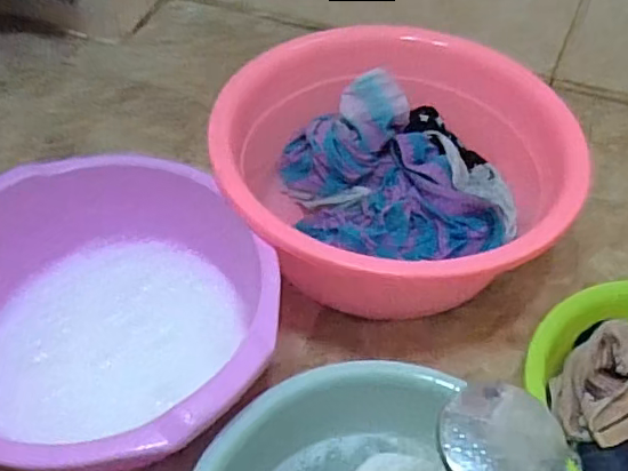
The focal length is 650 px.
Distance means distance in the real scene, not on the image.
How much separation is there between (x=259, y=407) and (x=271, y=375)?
0.150m

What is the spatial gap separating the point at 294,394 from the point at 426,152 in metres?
0.437

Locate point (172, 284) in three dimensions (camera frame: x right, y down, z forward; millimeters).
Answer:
(-180, 62, 823)

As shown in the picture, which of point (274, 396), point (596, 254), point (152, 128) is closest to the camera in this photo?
point (274, 396)

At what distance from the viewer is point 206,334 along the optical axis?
0.796 metres

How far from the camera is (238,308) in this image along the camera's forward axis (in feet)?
2.658

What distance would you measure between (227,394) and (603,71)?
885 mm

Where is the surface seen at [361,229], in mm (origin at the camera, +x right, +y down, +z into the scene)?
(64, -9, 879)

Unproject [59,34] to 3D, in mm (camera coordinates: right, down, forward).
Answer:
(-446, -352, 1135)

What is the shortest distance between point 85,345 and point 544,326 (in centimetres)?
53.5

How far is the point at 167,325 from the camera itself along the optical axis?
31.44 inches

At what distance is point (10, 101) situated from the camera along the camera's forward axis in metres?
1.048

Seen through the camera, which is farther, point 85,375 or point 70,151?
point 70,151

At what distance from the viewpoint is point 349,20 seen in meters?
1.251

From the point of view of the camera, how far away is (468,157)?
3.225 feet

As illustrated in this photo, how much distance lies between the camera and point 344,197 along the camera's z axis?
3.043 ft

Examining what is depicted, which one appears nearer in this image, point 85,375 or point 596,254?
point 85,375

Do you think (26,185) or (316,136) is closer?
(26,185)

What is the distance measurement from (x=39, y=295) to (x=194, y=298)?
18.2cm

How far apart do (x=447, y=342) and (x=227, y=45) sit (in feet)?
2.265

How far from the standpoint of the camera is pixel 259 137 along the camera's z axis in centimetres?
100.4

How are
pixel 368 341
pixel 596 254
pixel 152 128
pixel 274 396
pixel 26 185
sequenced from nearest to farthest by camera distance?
pixel 274 396, pixel 26 185, pixel 368 341, pixel 596 254, pixel 152 128

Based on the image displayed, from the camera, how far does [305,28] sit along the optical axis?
4.058 feet
